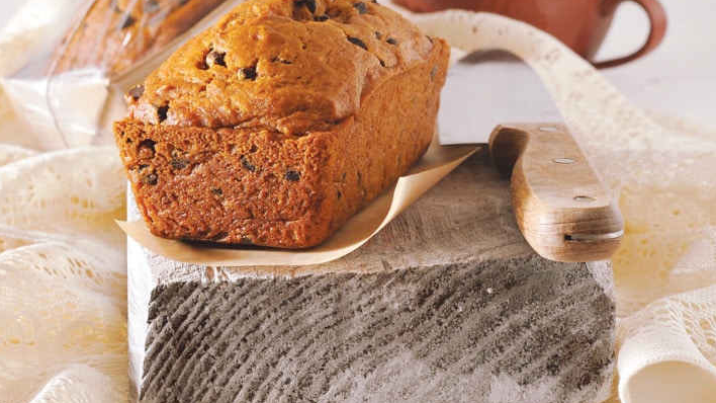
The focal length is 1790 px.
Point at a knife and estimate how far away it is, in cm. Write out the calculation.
Location: (530, 155)
Edges: (463, 58), (605, 258)
Span in pixels = sqrt((605 - 463)^2 + (258 - 58)^2) = 245 px
Physical span ≈ 9.1 cm
Depth = focal length * physical span / span in pixels = 1790 * 9.1 / 245 = 66.5 cm
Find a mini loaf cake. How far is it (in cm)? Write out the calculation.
Location: (281, 118)
Edges: (132, 188), (445, 43)
Span in pixels = sqrt((445 - 132)^2 + (188 - 43)^2) = 345 px
Physical span ≈ 12.2 cm
Depth = focal length * physical span / span in pixels = 1790 * 12.2 / 345 = 63.3 cm
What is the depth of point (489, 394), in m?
0.61
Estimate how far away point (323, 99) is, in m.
0.63
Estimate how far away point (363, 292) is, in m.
0.61
